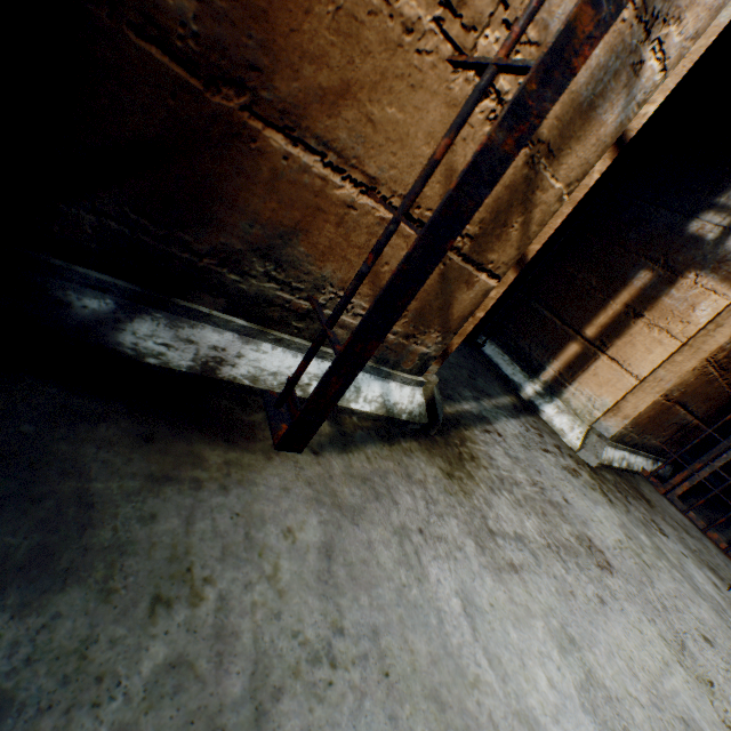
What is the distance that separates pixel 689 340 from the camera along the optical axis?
7.43 feet

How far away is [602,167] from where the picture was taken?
109 centimetres

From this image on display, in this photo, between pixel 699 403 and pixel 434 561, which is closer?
pixel 434 561

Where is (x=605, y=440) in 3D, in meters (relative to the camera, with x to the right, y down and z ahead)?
(1.66, 0.52, 2.53)

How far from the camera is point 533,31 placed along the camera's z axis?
0.79 meters

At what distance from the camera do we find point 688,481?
2.84 meters

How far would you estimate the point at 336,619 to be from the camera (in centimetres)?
67

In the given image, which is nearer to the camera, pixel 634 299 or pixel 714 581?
pixel 714 581

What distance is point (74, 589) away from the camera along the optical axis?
499mm

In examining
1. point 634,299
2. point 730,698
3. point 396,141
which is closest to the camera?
point 396,141

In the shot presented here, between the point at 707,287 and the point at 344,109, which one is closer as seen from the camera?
the point at 344,109

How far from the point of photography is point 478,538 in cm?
111

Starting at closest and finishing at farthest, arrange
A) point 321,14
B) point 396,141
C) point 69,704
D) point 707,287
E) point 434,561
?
point 69,704 < point 321,14 < point 396,141 < point 434,561 < point 707,287

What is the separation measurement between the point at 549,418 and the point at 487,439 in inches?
47.2

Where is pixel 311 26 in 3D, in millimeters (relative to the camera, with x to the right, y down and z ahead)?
(-98, -610, 659)

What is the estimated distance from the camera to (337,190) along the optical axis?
854 mm

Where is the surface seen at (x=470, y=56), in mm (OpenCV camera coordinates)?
(223, -658, 778)

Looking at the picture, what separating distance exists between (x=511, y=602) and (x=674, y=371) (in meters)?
2.17

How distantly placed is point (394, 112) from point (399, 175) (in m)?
0.13

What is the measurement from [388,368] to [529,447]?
121 cm

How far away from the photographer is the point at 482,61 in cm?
67

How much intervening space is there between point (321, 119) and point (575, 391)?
2642 mm

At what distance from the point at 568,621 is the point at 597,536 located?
75 cm
